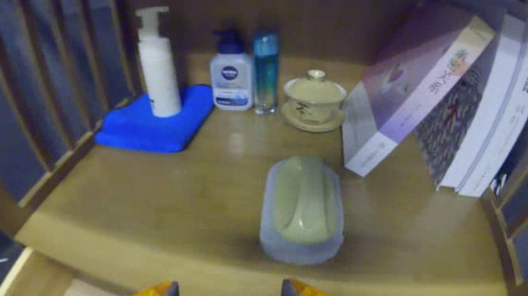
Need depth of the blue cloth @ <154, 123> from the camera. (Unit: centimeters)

~38.7 cm

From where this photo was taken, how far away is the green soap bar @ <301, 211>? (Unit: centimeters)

~22.8 cm

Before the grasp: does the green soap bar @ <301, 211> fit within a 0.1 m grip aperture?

yes

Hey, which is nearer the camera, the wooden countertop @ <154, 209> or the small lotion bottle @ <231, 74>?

the wooden countertop

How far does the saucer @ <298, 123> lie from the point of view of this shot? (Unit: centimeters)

~38.6 cm

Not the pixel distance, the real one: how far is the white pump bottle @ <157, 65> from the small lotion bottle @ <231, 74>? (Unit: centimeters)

~10.4 cm

